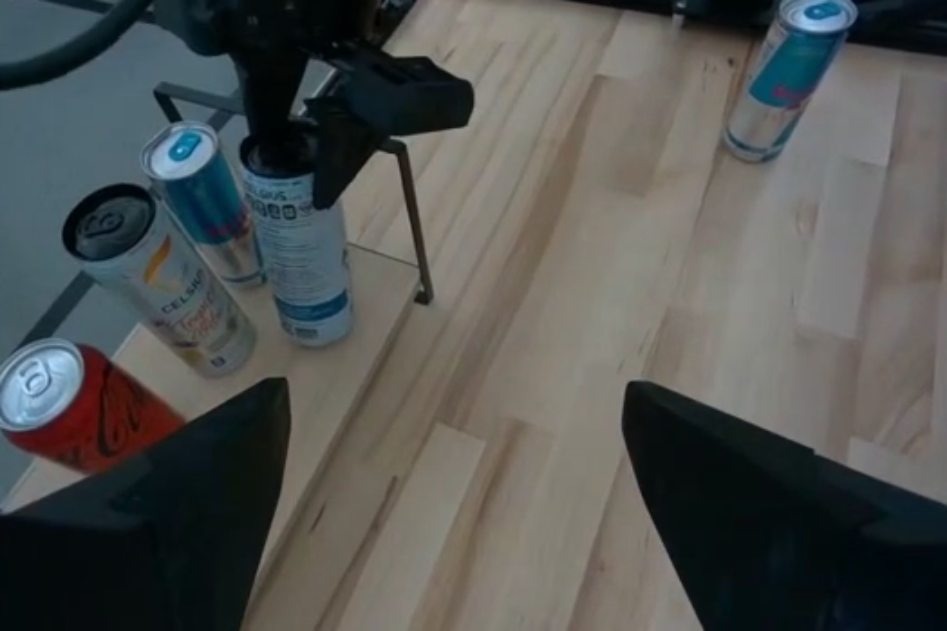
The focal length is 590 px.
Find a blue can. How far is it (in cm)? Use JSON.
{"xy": [206, 197], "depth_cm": 38.9}
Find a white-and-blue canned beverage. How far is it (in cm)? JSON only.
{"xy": [299, 243], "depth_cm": 35.5}
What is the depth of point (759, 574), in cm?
7.3
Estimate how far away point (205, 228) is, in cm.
40.9
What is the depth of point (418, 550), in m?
0.408
